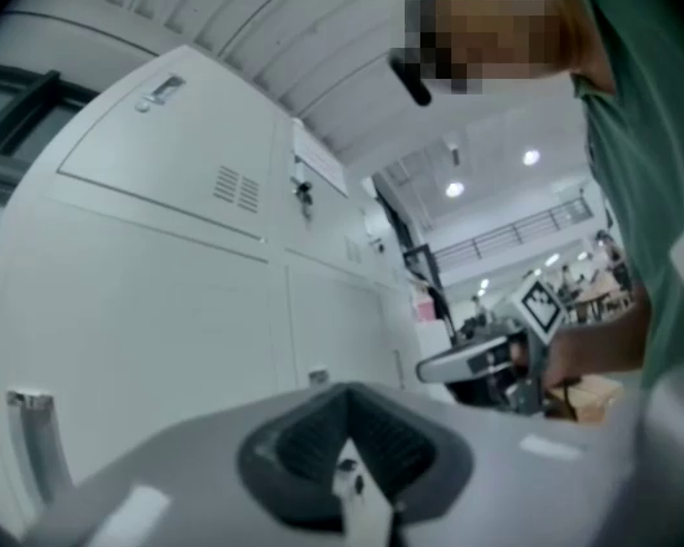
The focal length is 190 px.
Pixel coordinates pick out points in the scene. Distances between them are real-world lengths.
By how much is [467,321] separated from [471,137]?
437.3cm

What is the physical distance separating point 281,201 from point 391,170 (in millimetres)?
4826

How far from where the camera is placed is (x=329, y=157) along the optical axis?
1.869 ft

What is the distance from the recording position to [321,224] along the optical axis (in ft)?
1.287

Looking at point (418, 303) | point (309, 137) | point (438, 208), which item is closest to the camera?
point (309, 137)

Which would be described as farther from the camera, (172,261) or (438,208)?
(438,208)

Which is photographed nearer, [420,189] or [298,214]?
[298,214]

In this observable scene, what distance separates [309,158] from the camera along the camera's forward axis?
45.5cm

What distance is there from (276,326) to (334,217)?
305mm

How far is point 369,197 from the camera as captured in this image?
30.09 inches

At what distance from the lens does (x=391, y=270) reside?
65.9 centimetres

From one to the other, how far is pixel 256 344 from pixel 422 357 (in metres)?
0.632

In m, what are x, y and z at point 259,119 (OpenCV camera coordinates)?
(-0.174, -0.326, 0.339)

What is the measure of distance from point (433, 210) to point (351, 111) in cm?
550.1

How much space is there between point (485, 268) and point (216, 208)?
22.179ft

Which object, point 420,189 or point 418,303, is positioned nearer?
point 418,303

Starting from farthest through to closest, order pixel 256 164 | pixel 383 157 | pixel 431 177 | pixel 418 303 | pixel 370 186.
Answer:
pixel 431 177
pixel 370 186
pixel 383 157
pixel 418 303
pixel 256 164

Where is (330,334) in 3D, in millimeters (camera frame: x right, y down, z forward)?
(-19, 96, 296)

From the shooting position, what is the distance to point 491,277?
5203mm

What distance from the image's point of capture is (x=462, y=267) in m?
5.611

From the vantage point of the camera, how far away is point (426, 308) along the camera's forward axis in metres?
1.023

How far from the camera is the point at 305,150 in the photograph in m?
0.452

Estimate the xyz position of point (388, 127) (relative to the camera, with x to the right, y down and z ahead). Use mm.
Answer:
(368, -1202, 1379)
